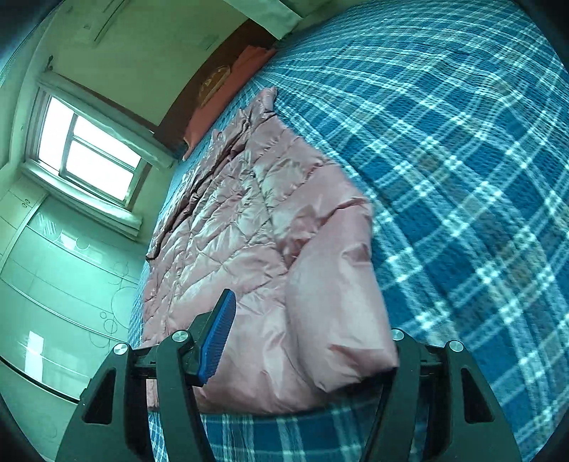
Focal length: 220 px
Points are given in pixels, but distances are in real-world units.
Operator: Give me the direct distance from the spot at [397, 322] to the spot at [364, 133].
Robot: Approx. 159 mm
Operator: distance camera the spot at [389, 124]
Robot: Approx. 156 mm
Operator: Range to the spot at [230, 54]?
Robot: Approx. 1349 mm
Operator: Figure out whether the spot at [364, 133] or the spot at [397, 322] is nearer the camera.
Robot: The spot at [397, 322]
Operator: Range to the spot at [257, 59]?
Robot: Approx. 1114 mm
